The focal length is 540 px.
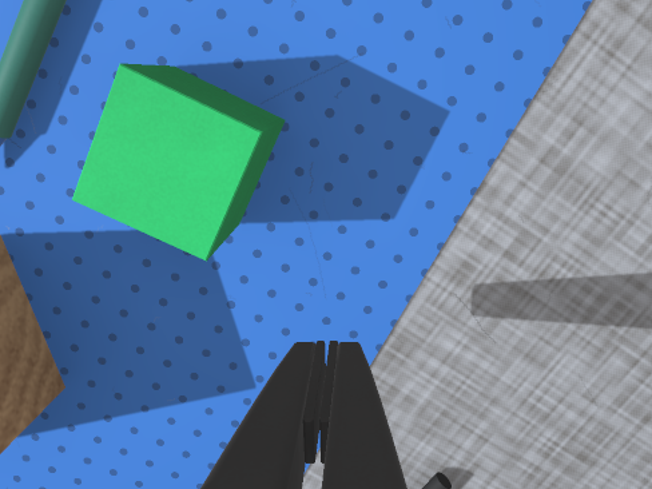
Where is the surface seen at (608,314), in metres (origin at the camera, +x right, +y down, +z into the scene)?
(0.087, 0.022, 0.163)

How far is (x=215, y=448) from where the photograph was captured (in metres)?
0.187

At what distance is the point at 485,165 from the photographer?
0.151m

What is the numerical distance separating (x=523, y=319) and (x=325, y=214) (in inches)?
2.74

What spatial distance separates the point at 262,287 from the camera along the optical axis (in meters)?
0.168

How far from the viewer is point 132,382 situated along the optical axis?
0.182 m

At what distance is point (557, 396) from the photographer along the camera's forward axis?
0.172 meters

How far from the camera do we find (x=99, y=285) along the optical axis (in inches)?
6.79

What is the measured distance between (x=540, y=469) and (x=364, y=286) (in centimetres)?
8.8

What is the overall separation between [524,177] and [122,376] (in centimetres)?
14.1

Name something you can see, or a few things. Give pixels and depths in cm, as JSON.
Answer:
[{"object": "pen", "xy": [36, 20], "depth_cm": 14.1}, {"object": "cube", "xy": [177, 156], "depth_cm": 12.3}]

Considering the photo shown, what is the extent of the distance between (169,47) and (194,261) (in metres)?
0.062

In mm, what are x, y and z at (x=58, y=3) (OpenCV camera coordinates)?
(-70, -63, 142)

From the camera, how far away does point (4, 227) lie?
0.555 feet

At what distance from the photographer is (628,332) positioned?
0.538 feet
